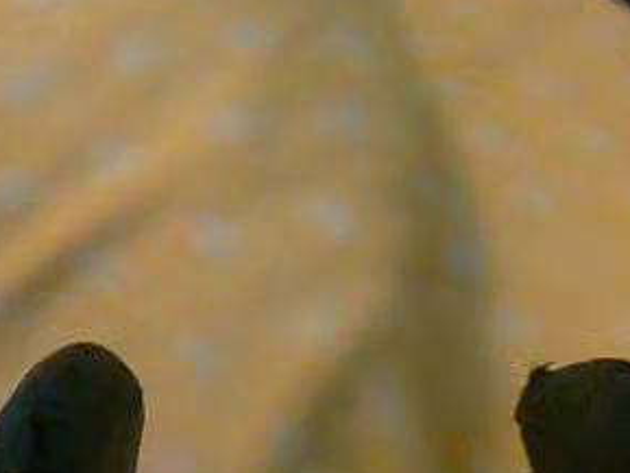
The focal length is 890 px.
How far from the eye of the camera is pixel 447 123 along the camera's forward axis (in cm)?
29.3

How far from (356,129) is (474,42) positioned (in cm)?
9.5

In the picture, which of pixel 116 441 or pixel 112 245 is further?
pixel 112 245

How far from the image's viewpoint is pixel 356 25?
10.33 inches

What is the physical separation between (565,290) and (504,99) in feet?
0.241

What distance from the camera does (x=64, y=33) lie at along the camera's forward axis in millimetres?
239

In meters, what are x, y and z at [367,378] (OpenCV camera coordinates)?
(0.013, 0.036, 0.224)

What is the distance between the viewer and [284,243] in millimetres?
216

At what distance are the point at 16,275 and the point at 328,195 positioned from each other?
0.257 feet

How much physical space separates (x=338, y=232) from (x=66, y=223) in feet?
0.218

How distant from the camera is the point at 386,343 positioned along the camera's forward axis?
0.226 m

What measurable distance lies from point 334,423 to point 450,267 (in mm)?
59

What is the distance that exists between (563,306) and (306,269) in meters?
0.082

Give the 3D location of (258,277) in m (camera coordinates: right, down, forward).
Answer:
(-0.014, 0.010, 0.212)

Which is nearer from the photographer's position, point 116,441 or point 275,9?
point 116,441

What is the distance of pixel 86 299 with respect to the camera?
0.207 m

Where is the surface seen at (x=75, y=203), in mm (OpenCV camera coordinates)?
(-57, -8, 209)

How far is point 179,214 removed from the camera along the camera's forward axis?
0.211 meters

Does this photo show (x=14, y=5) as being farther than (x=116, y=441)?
Yes

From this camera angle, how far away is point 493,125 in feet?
0.953

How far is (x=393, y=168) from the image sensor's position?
24.0 cm
